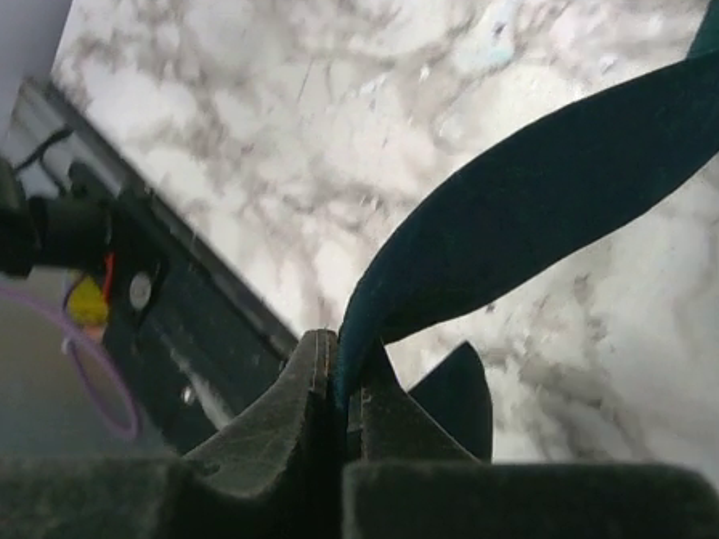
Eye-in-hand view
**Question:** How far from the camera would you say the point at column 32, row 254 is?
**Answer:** 49.1 centimetres

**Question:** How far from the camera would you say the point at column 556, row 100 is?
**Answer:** 29.0 centimetres

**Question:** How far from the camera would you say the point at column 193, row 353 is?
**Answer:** 47.0 centimetres

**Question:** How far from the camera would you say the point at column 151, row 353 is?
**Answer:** 50.3 centimetres

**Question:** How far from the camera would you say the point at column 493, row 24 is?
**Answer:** 31.6 centimetres

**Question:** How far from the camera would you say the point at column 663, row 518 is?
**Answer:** 3.1 centimetres

